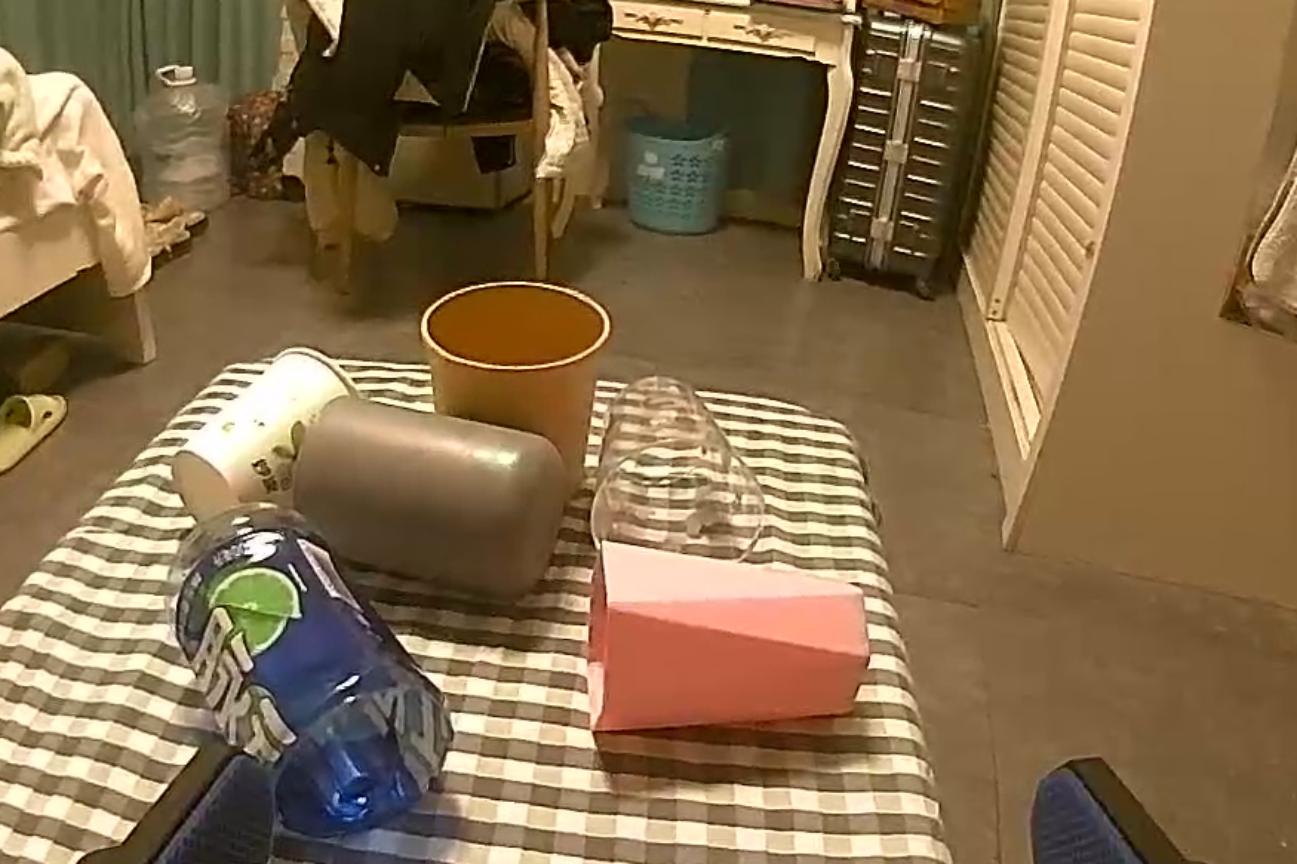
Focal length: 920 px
If I'm looking through this camera, how far away is the grey cylindrical cup @ (430, 497)? In centimeters, please. -> 35.4 cm.
What would you say the width of the grey cylindrical cup @ (430, 497) is? In centimeters, please. -> 6.7 cm.
What is the length of the grey cylindrical cup @ (430, 497) at its widest or tallest, whichever is longer? In centimeters, please. -> 11.3 cm.
